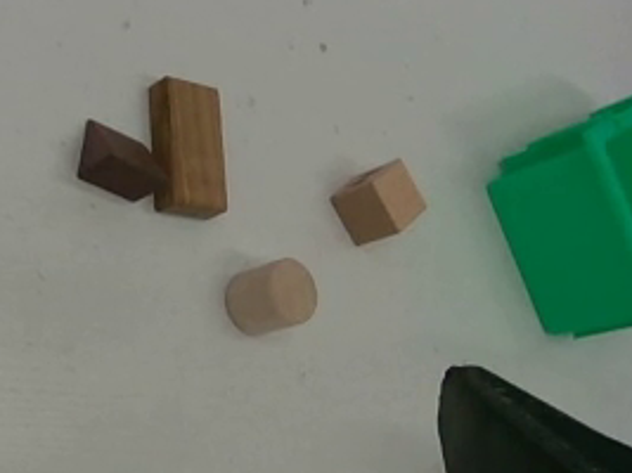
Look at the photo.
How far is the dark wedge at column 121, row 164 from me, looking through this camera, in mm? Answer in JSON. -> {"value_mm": 369}
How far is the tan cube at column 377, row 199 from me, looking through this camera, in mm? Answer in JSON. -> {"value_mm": 461}
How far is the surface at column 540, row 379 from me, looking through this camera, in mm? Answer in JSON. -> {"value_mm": 570}
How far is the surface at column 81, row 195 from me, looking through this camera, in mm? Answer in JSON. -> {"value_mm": 372}
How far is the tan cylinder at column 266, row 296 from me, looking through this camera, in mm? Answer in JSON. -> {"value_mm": 395}
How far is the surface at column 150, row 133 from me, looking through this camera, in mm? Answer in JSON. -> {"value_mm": 406}
